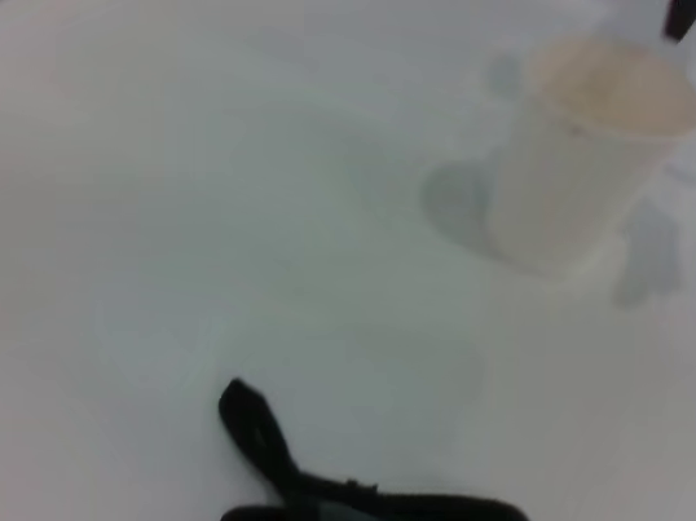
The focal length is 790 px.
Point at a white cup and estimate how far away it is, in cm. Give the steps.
Pixel: (609, 107)
Edges: (522, 107), (636, 197)
Apparent size = √((636 − 522)² + (197 − 107)²) = 145 px
True size ≈ 5.7 cm
Depth = focal length × true size ÷ apparent size = 790 × 5.7 ÷ 145 = 31.1 cm
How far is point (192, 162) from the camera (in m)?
0.366
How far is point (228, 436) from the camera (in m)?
0.271
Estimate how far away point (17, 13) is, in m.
0.426
